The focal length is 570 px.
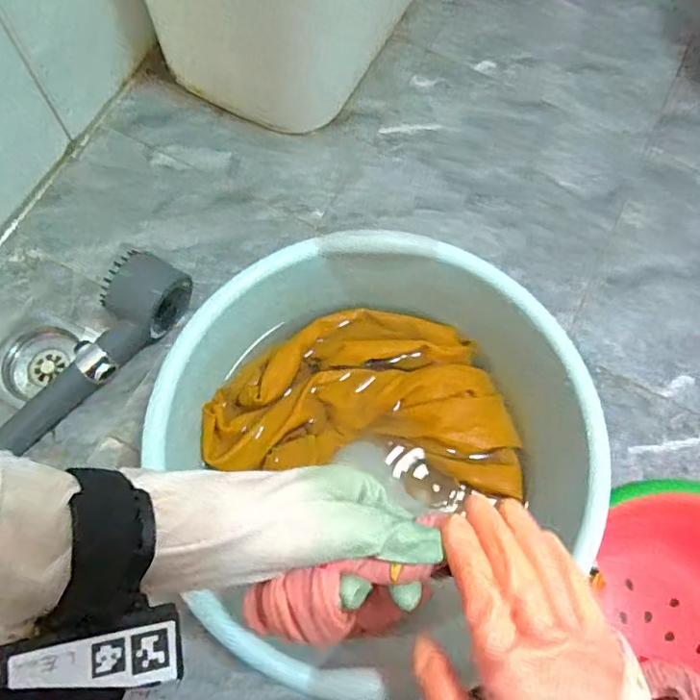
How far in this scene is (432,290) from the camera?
1.682 ft

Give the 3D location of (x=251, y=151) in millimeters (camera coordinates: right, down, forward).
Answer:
(-116, -234, 668)

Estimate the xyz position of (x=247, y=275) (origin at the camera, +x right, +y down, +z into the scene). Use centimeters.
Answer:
(-8.1, -5.9, 44.9)

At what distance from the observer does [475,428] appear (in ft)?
1.63

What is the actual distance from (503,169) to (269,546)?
0.54 metres

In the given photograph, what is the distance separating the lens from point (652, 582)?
52.4 centimetres

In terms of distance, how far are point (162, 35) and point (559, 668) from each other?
698 mm

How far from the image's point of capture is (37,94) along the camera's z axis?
1.847ft

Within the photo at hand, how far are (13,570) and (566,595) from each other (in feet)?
0.84

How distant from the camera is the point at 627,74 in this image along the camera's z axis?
725mm

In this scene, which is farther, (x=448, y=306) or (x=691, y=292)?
(x=691, y=292)

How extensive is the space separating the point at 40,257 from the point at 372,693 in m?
0.53

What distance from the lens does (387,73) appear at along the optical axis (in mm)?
700

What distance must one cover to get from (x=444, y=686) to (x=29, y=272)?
22.12 inches

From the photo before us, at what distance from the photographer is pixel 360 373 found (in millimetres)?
515

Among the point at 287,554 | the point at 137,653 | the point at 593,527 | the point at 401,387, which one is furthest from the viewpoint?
the point at 401,387

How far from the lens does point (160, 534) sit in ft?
0.84

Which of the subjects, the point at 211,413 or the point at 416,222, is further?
the point at 416,222

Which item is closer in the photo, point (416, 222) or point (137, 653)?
point (137, 653)

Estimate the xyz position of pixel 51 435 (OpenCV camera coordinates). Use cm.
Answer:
(-29.1, 8.3, 55.4)

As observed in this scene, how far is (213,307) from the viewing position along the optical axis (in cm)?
44.2

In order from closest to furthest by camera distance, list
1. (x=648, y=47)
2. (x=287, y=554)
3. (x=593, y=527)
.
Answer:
(x=287, y=554) → (x=593, y=527) → (x=648, y=47)

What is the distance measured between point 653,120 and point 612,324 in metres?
0.28
